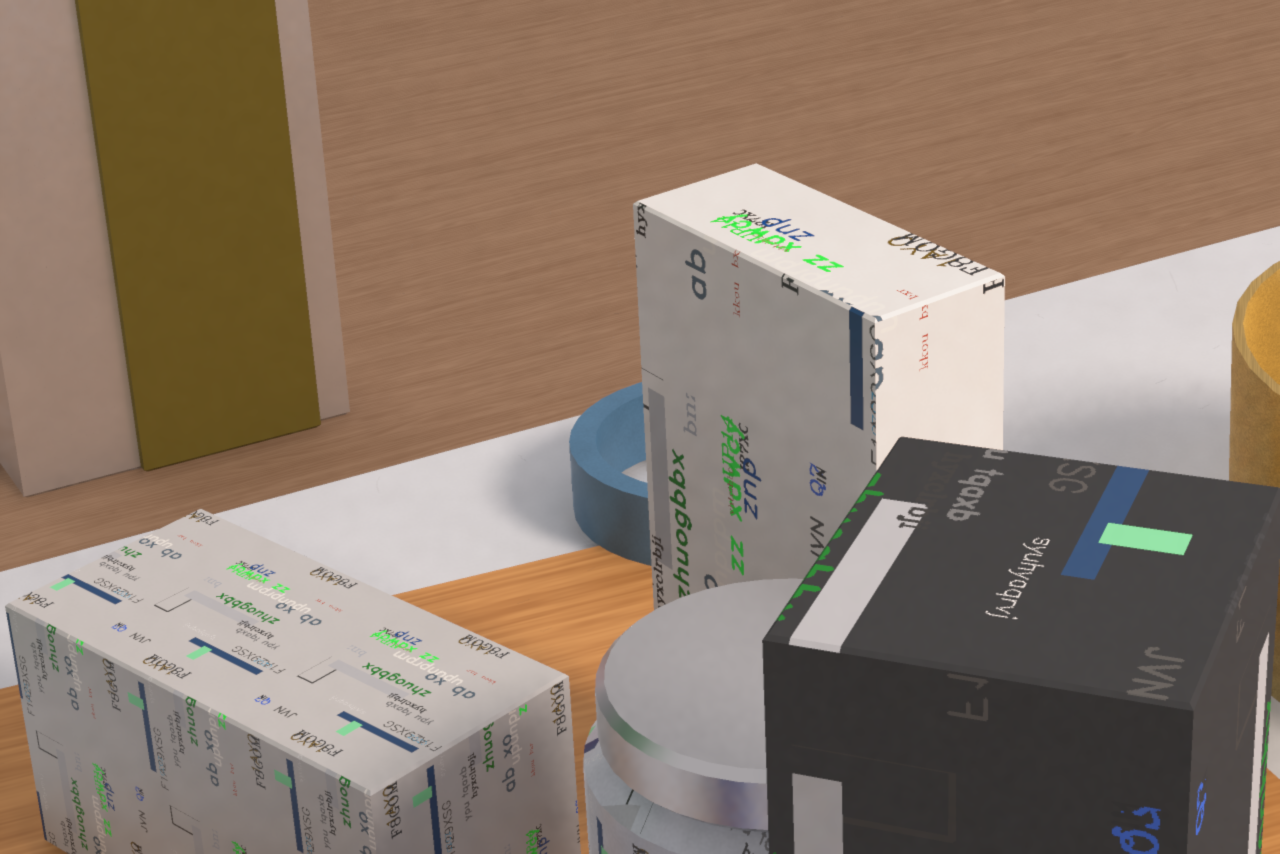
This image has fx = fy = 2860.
Q1. Measure how much further back the box at pixel (279, 711) is relative to the spot at (957, 725). Report lengths in centimeters. Return JSON.
A1. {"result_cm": 23.5}

Q2. Range to the spot at (1191, 464), in centimeters? Return JSON.
A2. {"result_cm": 93.5}

Q3. How far is the spot at (357, 337) from the box at pixel (279, 711), in centimeters? Return JSON.
A3. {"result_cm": 246.1}

